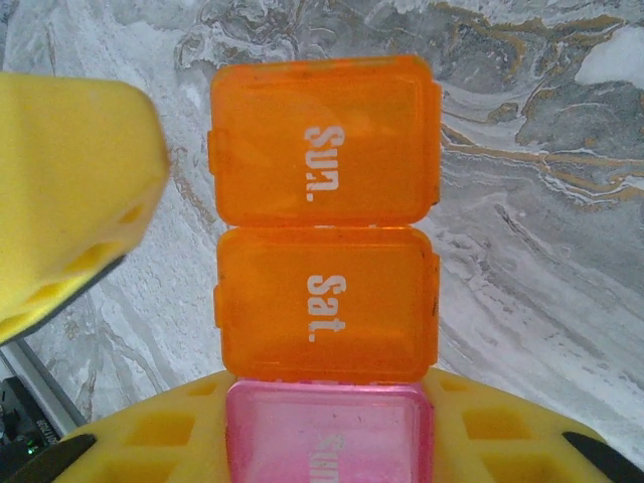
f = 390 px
> How far away from the viewer does the containers seen at column 327, row 303 sit (inches)? Roughly is fine. Reply in plain English.
That's 3 inches.
> Does the surface at column 82, row 114 fall at a range of less than 6 inches from the camera?
Yes.
> Depth reading at the surface at column 562, row 49 (inches)? Roughly is fine. Reply in plain English.
Roughly 5 inches from the viewpoint.
> Where along the depth axis is the surface at column 233, row 203, counting from the camera (inches)? Roughly is fine. Reply in plain English.
That's 3 inches.
> Is distance camera to the surface at column 152, row 177 smaller than 1 inch?
No.
> From where this photo was taken, how far away is the surface at column 577, row 177 (inches)? Roughly is fine. Reply in plain English.
5 inches, roughly.
